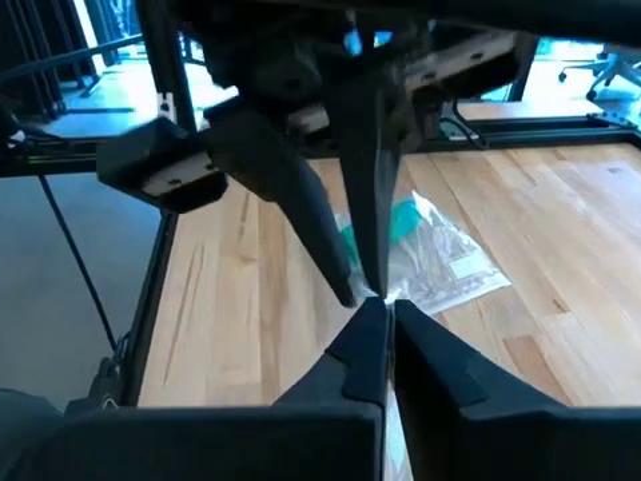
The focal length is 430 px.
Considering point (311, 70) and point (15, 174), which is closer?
point (311, 70)

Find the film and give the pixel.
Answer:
(445, 263)

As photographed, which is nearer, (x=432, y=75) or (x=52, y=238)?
(x=432, y=75)

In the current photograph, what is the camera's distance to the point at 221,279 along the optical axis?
0.459 meters

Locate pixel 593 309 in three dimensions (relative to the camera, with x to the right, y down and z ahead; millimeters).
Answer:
(275, 69, 415)

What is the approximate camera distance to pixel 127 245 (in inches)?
65.78

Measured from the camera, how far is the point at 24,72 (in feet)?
7.749

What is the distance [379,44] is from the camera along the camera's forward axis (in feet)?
0.488

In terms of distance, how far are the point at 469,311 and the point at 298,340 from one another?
169mm

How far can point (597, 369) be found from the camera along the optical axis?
36.1 cm

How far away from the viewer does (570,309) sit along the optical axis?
0.416m

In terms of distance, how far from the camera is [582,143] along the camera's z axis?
692 millimetres

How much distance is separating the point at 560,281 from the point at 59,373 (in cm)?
131.6

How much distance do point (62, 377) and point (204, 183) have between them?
1290mm

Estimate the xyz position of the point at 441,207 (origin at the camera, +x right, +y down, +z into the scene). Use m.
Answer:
(0.159, -0.043, 0.557)

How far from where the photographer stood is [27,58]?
7.945 feet

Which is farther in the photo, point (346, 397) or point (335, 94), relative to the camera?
point (335, 94)

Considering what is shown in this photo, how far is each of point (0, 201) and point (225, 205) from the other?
1.840 metres
